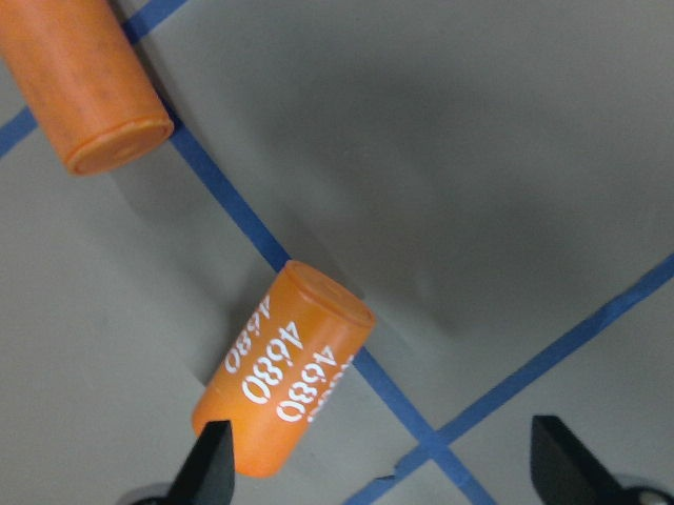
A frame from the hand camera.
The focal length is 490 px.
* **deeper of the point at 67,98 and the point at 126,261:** The point at 126,261
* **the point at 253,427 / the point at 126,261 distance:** 9.8 cm
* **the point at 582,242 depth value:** 22.6 cm
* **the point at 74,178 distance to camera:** 22.4 cm
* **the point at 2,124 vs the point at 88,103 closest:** The point at 88,103
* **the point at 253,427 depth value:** 20.0 cm
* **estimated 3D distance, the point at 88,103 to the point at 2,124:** 7.1 cm
